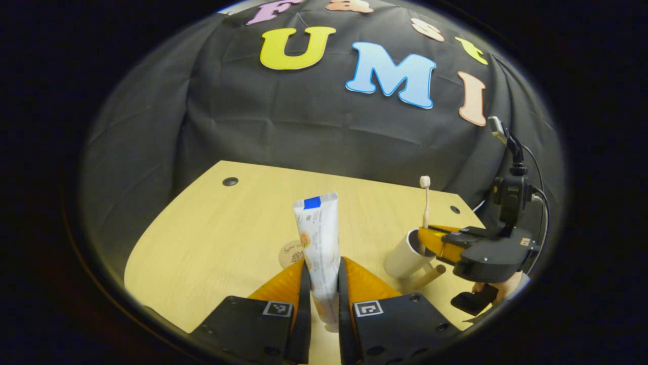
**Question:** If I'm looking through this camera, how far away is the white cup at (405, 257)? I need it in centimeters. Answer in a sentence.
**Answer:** The white cup at (405, 257) sits 24.8 cm from the camera.

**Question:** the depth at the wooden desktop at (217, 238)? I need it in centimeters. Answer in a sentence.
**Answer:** From where the picture was taken, the wooden desktop at (217, 238) is about 32.8 cm away.

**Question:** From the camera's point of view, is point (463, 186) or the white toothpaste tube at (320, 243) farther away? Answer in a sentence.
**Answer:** Of the white toothpaste tube at (320, 243) and point (463, 186), the one with the larger depth is point (463, 186).

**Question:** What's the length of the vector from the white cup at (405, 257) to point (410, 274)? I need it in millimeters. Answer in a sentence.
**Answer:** The vector from the white cup at (405, 257) to point (410, 274) has a length of 72 mm.

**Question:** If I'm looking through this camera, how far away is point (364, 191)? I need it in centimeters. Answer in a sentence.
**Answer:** Point (364, 191) lies at roughly 61.1 cm from the camera.

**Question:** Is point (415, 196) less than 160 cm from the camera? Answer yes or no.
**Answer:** yes

